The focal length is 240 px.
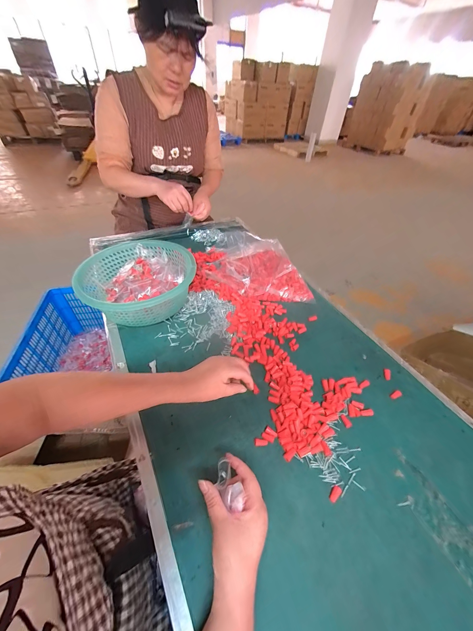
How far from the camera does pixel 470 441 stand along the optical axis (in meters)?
0.450

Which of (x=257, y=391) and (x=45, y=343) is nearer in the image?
(x=257, y=391)

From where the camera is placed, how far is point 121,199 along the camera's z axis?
1074mm

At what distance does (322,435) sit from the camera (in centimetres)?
42.2

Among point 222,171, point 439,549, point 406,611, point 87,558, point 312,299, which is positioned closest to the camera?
point 87,558

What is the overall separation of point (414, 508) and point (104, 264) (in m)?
0.813

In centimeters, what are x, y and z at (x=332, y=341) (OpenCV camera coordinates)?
(24.3, 6.7, 59.7)

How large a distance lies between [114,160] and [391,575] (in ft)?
4.110

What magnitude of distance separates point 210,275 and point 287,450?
0.509 m

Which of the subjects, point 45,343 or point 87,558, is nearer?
point 87,558

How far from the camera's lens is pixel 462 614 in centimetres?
29.3

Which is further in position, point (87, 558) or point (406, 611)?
point (406, 611)

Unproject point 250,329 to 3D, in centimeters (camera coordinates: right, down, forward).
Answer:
(3.6, 3.4, 58.9)

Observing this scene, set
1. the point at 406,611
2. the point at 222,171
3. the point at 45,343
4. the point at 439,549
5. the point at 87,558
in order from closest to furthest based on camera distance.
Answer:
the point at 87,558 → the point at 406,611 → the point at 439,549 → the point at 222,171 → the point at 45,343

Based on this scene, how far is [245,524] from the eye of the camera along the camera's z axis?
0.278 metres

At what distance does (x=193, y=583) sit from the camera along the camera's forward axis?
0.294 meters

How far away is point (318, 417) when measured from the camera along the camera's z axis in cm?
44.5

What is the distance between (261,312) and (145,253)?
37.6 cm

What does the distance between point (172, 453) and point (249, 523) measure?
0.168 meters

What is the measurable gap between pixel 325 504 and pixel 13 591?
363 mm

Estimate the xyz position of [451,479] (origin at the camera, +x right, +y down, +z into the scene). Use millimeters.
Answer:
(363, 276, 399)

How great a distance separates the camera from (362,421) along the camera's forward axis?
0.452 m

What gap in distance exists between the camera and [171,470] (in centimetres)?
37.8
